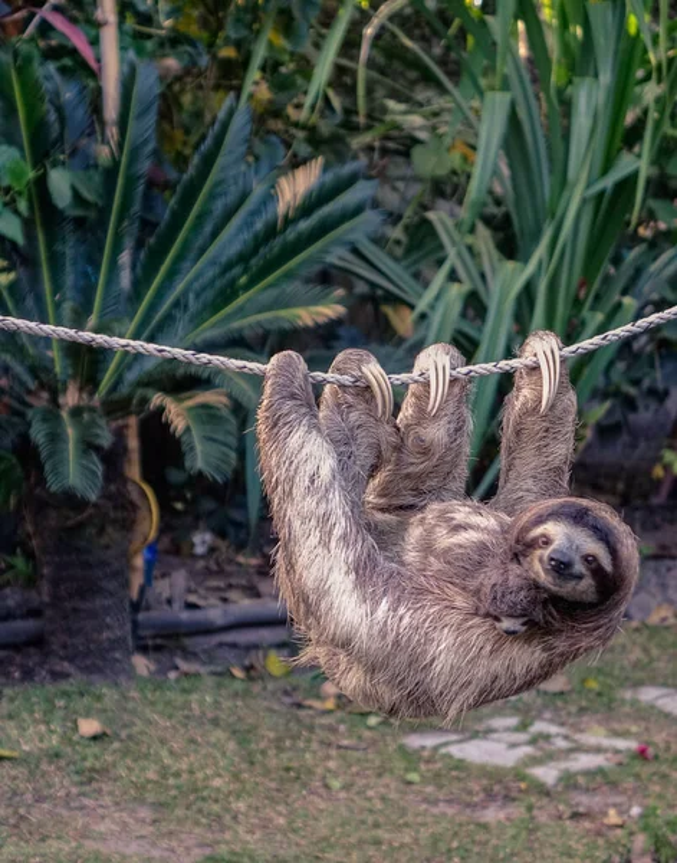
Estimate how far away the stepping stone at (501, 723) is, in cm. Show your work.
Edge pixels: (483, 723), (519, 723)
True size ≈ 19.2 cm
Size in pixels = 519 - 483 = 36 px
Focal length ≈ 1250 px
Distance = focal length × true size / size in pixels = 1250 × 19.2 / 36 = 666.7 cm
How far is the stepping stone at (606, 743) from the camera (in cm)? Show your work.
Edge pixels: (573, 738), (638, 746)
True size ≈ 32.9 cm
Size in pixels = √((638 - 573)² + (746 - 738)²) = 65 px
Distance = focal length × true size / size in pixels = 1250 × 32.9 / 65 = 632.7 cm
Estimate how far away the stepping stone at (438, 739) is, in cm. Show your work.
Edge pixels: (402, 742), (466, 736)
True size ≈ 33.1 cm
Size in pixels = √((466 - 402)² + (742 - 736)²) = 64 px
Distance = focal length × true size / size in pixels = 1250 × 33.1 / 64 = 646.5 cm
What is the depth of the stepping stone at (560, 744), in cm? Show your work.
Edge pixels: (549, 743), (573, 743)
True size ≈ 12.5 cm
Size in pixels = 573 - 549 = 24 px
Distance = focal length × true size / size in pixels = 1250 × 12.5 / 24 = 651.0 cm
